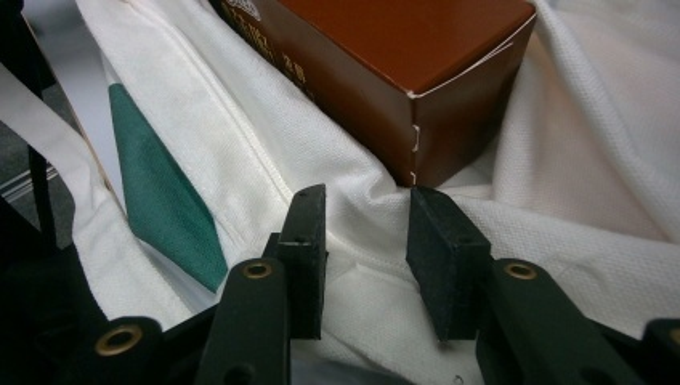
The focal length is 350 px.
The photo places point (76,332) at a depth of 196 mm.
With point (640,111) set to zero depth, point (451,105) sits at -38 mm.
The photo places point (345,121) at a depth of 112 mm.
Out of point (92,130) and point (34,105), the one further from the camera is point (34,105).
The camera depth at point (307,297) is 73 mm.
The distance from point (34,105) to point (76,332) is 143 mm.
